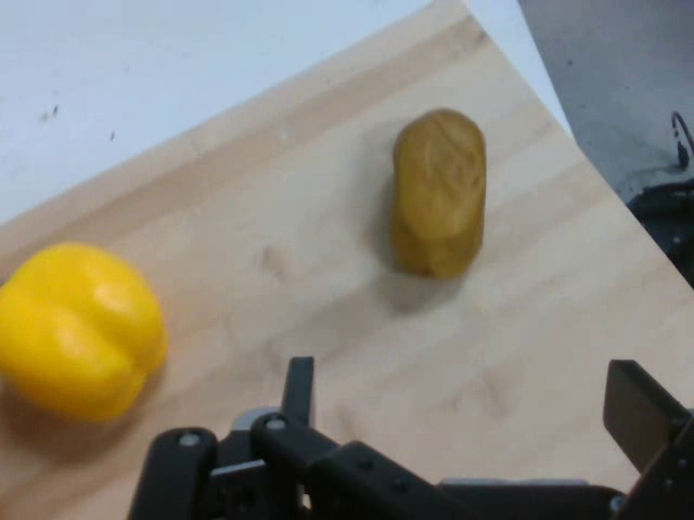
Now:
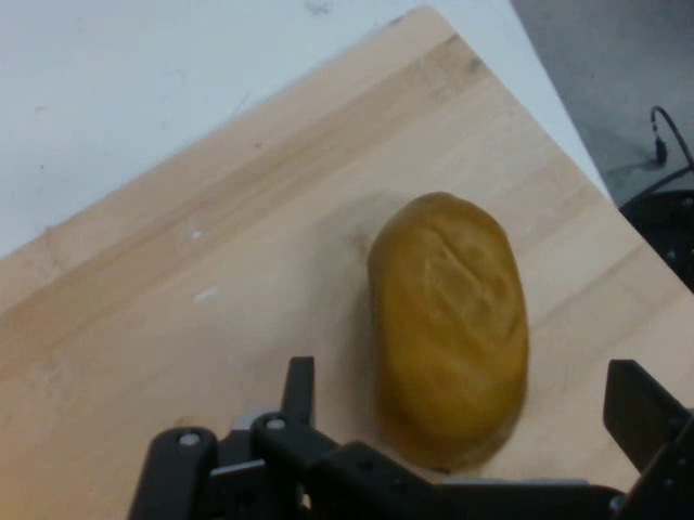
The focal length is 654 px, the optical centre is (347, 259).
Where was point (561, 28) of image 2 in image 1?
[601, 43]
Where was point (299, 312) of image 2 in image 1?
[348, 188]
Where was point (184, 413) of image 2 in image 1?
[271, 242]
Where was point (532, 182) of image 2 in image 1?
[513, 115]
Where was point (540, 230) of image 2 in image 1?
[514, 146]
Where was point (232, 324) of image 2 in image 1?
[304, 192]
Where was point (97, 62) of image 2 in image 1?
[225, 24]
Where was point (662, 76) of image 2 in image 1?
[692, 90]
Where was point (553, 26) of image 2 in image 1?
[594, 41]
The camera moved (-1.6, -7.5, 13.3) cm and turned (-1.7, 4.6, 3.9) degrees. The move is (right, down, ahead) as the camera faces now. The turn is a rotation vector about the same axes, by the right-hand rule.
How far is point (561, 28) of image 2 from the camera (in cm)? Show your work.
In image 1: (601, 43)
Lens distortion: small
With the camera's turn undone = (601, 43) rotated by (1.7, -4.6, -3.9) degrees = (529, 12)
Disparity in x = 529 - 561 = -32 px
Pixels from centre = 529 - 347 = 182 px
Depth = (focal length * move right - pixels from centre * move ahead) / disparity = (654 * (-1.6) - 182 * 13.3) / (-32) = (-1046.4 - 2420.6) / (-32) = -3467 / (-32) = 108.3 cm
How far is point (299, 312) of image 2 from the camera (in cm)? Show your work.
In image 1: (348, 188)
Lens distortion: small
With the camera's turn undone = (348, 188) rotated by (1.7, -4.6, -3.9) degrees = (290, 170)
Disparity in y = 170 - 312 = -142 px
Pixels from centre = 170 - 259 = -89 px
Depth = (focal length * move down - pixels from centre * move ahead) / disparity = (654 * (-7.5) - (-89) * 13.3) / (-142) = (-4905 - (-1183.7)) / (-142) = -3721.3 / (-142) = 26.2 cm
